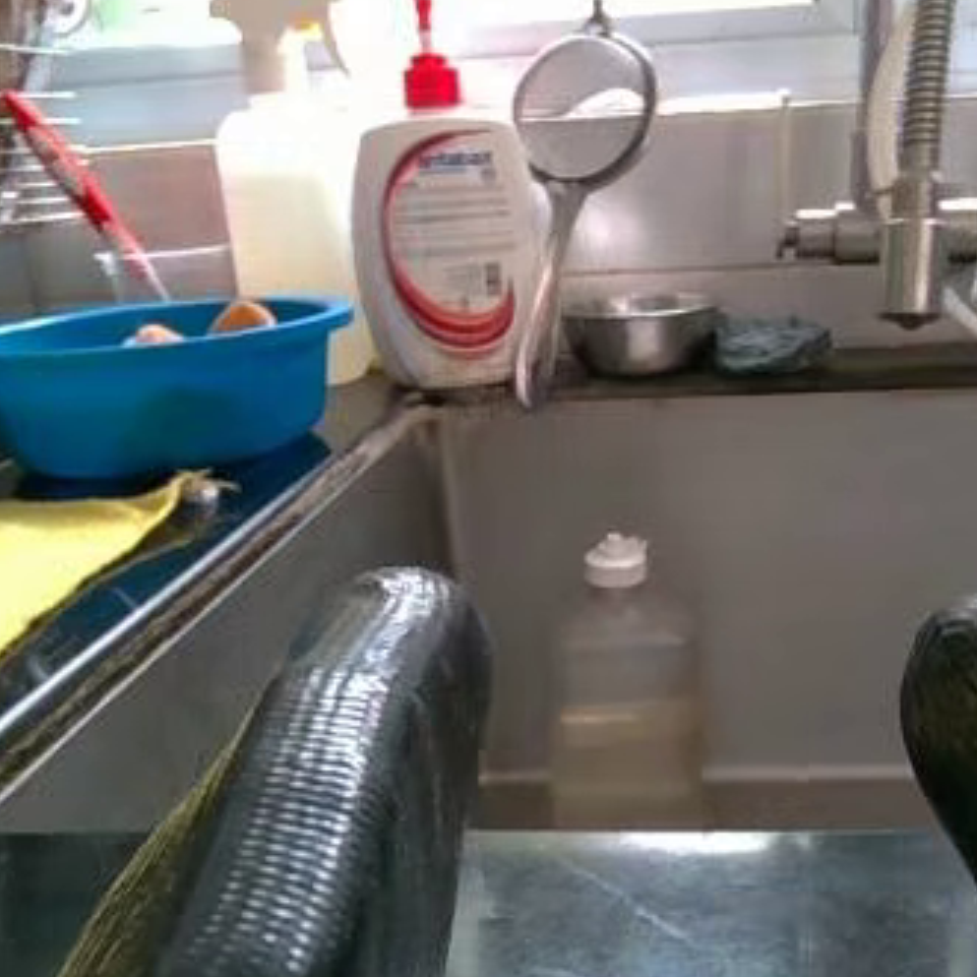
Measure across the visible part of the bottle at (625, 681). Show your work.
Actual size ≈ 6.8 cm
Edges: (559, 681), (698, 681)
Size in the image = 698 - 559 = 139 px
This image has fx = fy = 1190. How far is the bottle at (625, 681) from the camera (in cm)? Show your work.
Depth = focal length * actual size / size in the image = 1190 * 6.8 / 139 = 58.2 cm
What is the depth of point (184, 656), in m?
0.325
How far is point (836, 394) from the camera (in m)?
0.571
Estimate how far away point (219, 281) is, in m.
0.614
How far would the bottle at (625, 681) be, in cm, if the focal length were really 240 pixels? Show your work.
Depth = focal length * actual size / size in the image = 240 * 6.8 / 139 = 11.7 cm
